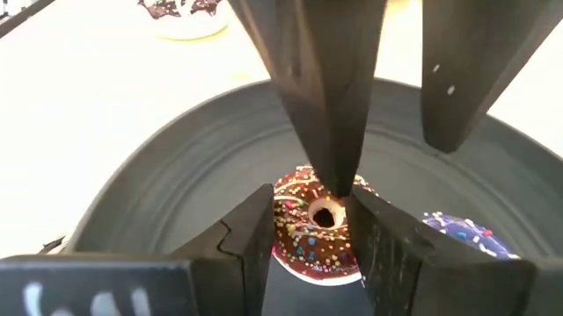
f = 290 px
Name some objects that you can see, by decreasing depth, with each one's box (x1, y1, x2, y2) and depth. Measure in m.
1. dark gray plate: [68, 81, 563, 316]; 0.127 m
2. purple sprinkled donut: [422, 212, 520, 260]; 0.101 m

